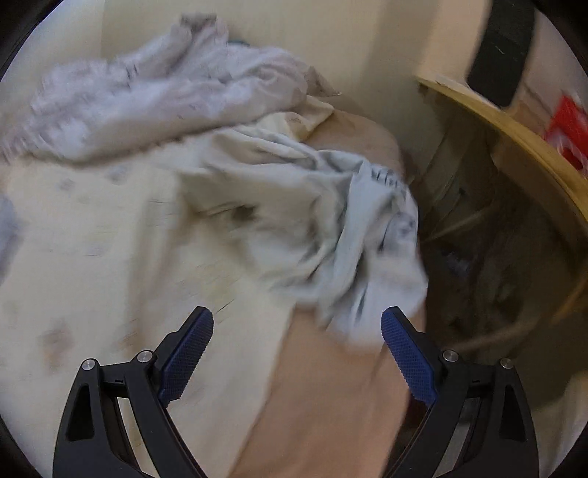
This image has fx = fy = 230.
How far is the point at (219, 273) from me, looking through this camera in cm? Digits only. 21.4
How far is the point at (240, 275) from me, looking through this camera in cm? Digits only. 21.5
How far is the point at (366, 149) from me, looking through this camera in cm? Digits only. 44.8
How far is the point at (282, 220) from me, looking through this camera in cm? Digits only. 21.1
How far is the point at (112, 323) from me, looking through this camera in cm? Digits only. 15.8
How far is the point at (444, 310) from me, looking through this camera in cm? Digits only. 74.1
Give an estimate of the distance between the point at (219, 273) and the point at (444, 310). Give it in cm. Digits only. 90.1
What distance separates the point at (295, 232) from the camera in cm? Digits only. 21.1
